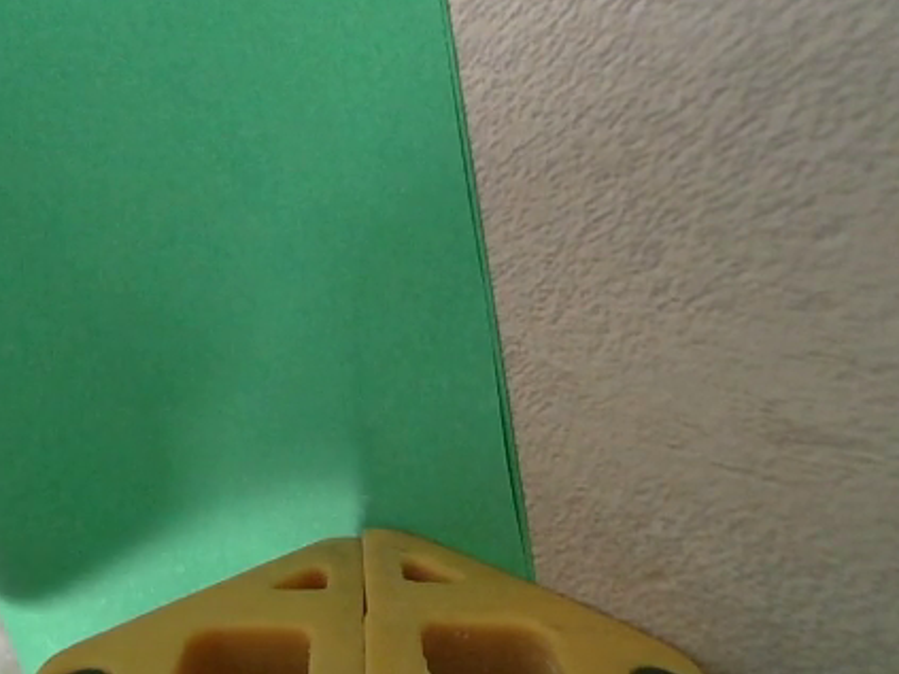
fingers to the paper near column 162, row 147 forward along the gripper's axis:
2 cm
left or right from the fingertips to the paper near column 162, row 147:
left
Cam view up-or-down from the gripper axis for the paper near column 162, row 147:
up
